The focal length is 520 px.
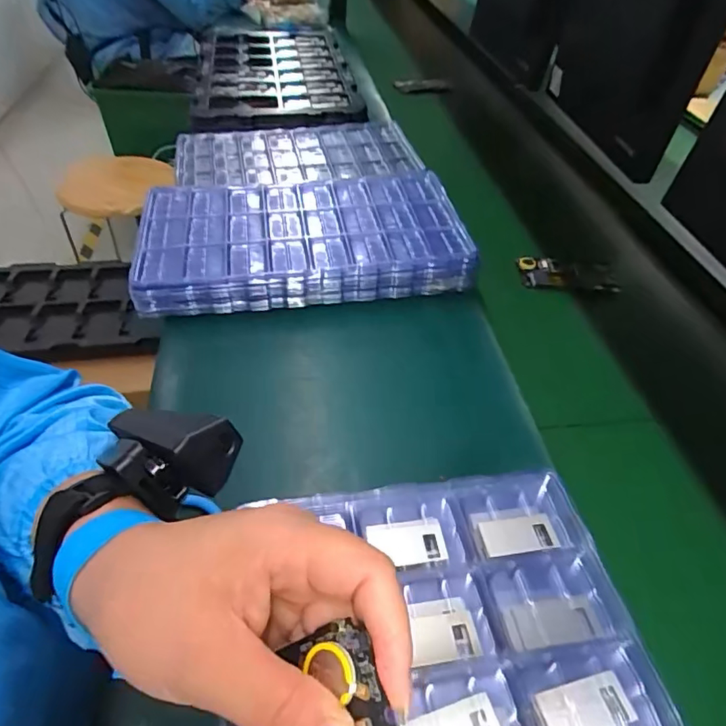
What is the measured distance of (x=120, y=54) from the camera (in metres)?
1.491

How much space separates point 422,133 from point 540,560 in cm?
107.5

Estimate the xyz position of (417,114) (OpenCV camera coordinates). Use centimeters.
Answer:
(12.3, -56.0, 117.2)

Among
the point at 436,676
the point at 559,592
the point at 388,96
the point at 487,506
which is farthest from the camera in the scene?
the point at 388,96

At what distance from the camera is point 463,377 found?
1.814 ft

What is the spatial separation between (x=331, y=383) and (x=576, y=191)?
68.5 centimetres

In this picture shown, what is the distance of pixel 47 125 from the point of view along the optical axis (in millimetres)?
1322

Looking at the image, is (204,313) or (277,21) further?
(277,21)

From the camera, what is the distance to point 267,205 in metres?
0.672

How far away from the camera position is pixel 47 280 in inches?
44.33

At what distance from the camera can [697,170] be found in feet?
2.235

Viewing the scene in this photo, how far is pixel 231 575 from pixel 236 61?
1.300m

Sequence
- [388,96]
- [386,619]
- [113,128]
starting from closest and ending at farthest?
[386,619]
[388,96]
[113,128]

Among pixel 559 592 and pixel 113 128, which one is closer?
pixel 559 592

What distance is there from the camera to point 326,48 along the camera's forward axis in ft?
4.054

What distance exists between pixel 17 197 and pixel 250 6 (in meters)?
0.828

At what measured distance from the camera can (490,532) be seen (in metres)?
0.307

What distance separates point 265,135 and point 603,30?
0.692 m

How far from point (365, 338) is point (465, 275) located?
0.148m

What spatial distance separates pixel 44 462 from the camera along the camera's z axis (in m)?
0.255

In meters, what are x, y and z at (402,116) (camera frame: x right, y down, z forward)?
(0.091, -0.567, 1.200)

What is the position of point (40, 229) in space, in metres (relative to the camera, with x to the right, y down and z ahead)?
(-0.792, -0.327, 1.278)
